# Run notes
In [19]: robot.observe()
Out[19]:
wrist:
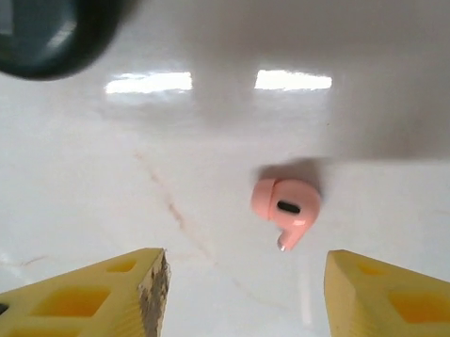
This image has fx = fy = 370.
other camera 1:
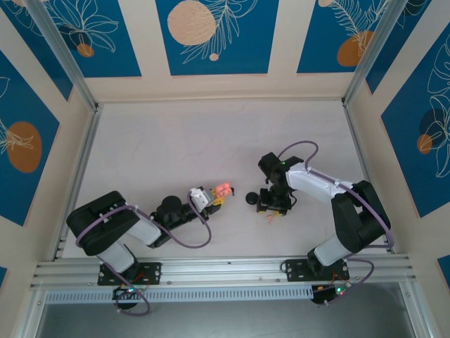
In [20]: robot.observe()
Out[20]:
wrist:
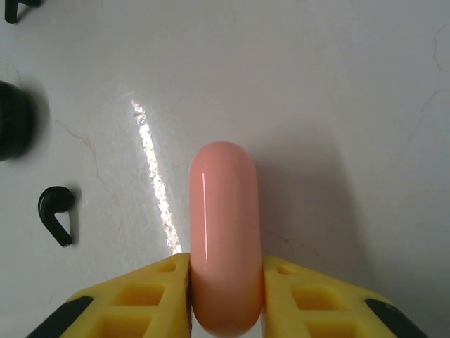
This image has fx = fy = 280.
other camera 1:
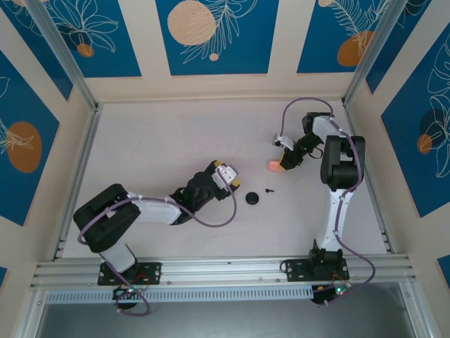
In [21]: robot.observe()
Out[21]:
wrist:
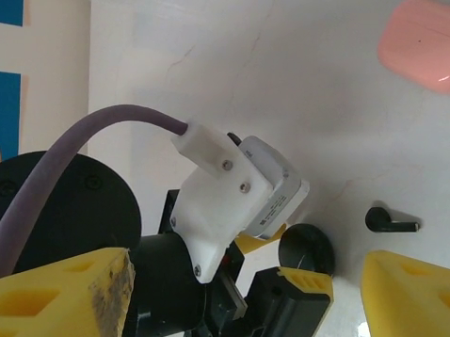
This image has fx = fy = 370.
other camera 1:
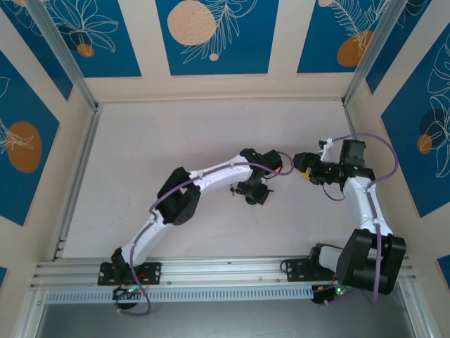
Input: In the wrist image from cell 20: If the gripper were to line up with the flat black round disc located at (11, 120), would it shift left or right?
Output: Left
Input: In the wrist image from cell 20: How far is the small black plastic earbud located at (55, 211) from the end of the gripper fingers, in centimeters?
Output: Around 10.7 centimeters
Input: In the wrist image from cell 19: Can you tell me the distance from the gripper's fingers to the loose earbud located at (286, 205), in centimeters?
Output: Around 2.3 centimeters
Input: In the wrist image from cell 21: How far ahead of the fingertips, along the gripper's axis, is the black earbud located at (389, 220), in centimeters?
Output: Around 11.6 centimeters
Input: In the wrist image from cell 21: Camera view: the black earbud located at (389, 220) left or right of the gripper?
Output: Right
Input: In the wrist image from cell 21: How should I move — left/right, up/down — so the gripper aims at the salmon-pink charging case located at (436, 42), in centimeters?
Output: Right 10.3 centimeters, then up 2.7 centimeters
